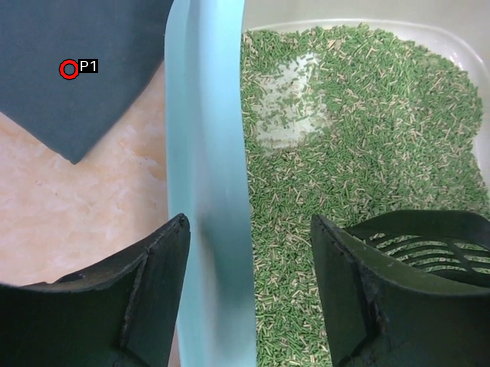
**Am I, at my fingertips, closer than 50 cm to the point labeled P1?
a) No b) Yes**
b)

